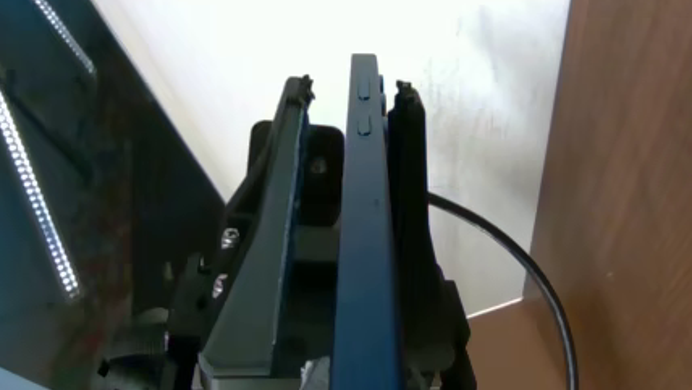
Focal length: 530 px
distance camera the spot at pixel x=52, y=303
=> 199.0 centimetres
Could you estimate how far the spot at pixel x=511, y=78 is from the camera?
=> 53.7 centimetres
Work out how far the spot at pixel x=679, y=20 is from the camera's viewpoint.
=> 33.7 centimetres
